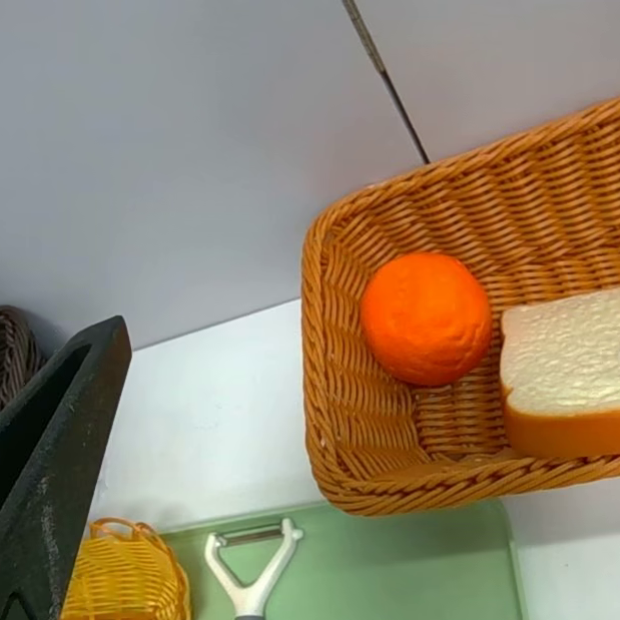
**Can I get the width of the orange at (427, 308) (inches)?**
Looks like 2.8 in.

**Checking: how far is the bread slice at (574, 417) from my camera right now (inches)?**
I'd say 10.5 in.

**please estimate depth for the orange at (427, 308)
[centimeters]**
Somewhere near 35.0 cm.

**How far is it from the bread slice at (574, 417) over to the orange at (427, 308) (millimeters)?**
approx 108 mm

